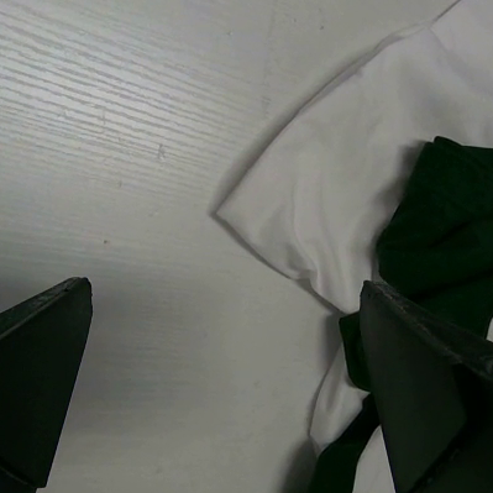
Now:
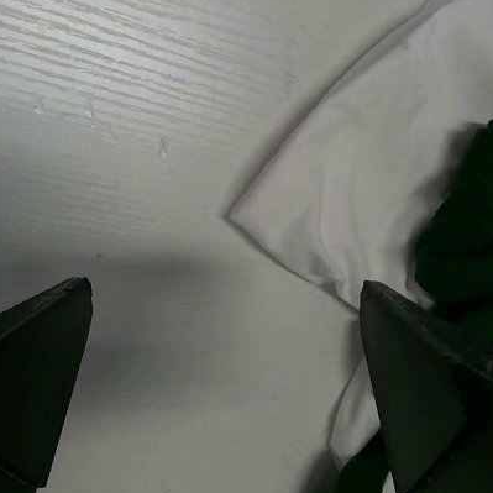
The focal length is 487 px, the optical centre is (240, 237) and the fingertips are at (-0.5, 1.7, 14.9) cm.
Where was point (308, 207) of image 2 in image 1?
[283, 205]
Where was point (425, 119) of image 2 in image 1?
[380, 135]
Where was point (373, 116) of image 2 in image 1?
[336, 132]
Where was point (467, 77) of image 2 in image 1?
[414, 102]
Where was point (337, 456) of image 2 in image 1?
[316, 443]
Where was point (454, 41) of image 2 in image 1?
[401, 72]
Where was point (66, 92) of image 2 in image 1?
[84, 104]
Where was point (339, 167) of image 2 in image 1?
[308, 173]
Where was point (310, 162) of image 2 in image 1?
[284, 168]
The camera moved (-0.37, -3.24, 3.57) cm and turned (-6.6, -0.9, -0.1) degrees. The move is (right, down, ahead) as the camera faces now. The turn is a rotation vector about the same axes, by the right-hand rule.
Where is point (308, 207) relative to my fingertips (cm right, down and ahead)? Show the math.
In image 1: (283, 205)
Lens distortion: small
Without the rotation = (283, 205) rotated by (6.6, 0.9, 0.1) degrees = (292, 148)
Shift in y = 148 − 207 = -59 px
Pixels from centre = 148 − 237 = -89 px
Depth = (focal length × move down − pixels from centre × move ahead) ÷ shift = (487 × (-3.24) − (-89) × 3.57) ÷ (-59) = (-1577.88 − (-317.73)) ÷ (-59) = -1260.15 ÷ (-59) = 21.4 cm
Right of the camera = (x − centre x) × depth ÷ focal length = (308 − 240) × 21.4 ÷ 487 = 3.0 cm
Down from the camera = (y − centre y) × depth ÷ focal length = (207 − 237) × 21.4 ÷ 487 = -1.3 cm
From the fingertips = (right, down, depth) − fingertips = (3.0, -1.3, 21.4) − (-0.5, 1.7, 14.9) = (3.5, -3.0, 6.5) cm
Would the fingertips close on that exact spot? no
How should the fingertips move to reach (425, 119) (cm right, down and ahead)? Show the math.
In image 1: (380, 135)
Lens distortion: small
Without the rotation = (380, 135) rotated by (6.6, 0.9, 0.1) degrees = (393, 74)
Shift in y = 74 − 119 = -45 px
Pixels from centre = 74 − 237 = -163 px
Depth = (focal length × move down − pixels from centre × move ahead) ÷ shift = (487 × (-3.24) − (-163) × 3.57) ÷ (-45) = (-1577.88 − (-581.91)) ÷ (-45) = -995.97 ÷ (-45) = 22.1 cm
Right of the camera = (x − centre x) × depth ÷ focal length = (425 − 240) × 22.1 ÷ 487 = 8.4 cm
Down from the camera = (y − centre y) × depth ÷ focal length = (119 − 237) × 22.1 ÷ 487 = -5.4 cm
From the fingertips = (right, down, depth) − fingertips = (8.4, -5.4, 22.1) − (-0.5, 1.7, 14.9) = (8.9, -7.1, 7.2) cm
Would the fingertips close on that exact spot? no
